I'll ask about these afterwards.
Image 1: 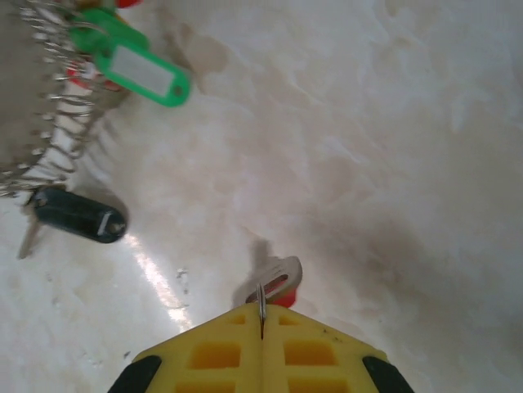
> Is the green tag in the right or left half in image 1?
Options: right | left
left
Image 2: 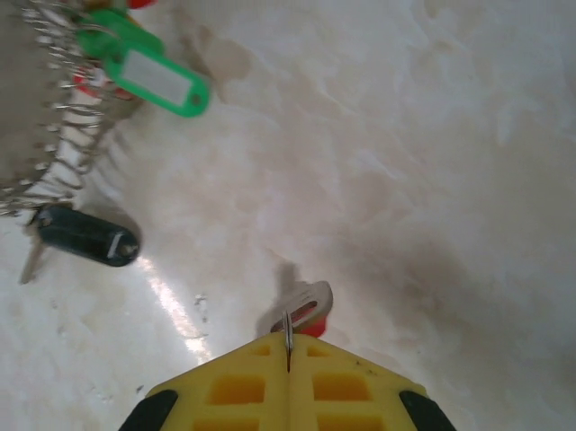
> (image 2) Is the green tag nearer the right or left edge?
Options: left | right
left
